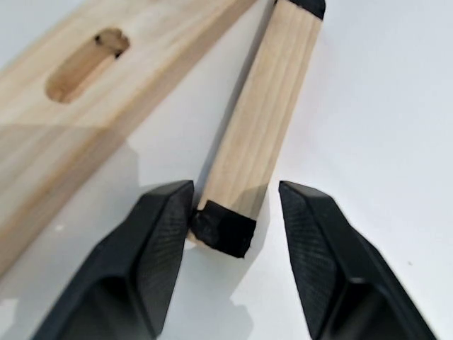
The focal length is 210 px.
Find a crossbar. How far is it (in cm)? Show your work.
Pixel: (275, 106)
Endpoints: (233, 114), (285, 131)
Apparent size = √((285 - 233)² + (131 - 114)²) = 55 px
True size ≈ 2.6 cm
Distance from the camera = focal length · true size / apparent size = 210 · 2.6 / 55 = 9.9 cm
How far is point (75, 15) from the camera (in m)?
0.084
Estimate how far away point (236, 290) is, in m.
0.091
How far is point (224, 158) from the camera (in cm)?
9.6
